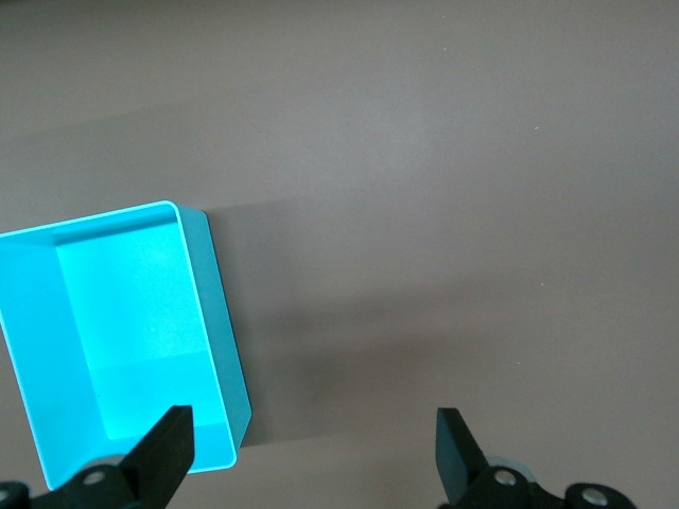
How far away does point x=25, y=191 sit from the point where this was shot in inches? Just the number.

21.9

Is it the case that point x=202, y=92 is closer to the camera than point x=162, y=437? (yes/no)

No

How far is point x=202, y=92 from point x=651, y=81 in inches? Just the number.

22.0

If you stretched a string from point x=162, y=437 straight to point x=267, y=276, how long would it be in inches? Just the number.

17.0

Let me know the depth of point x=651, y=81. I need it in inches. Just the number.

19.6

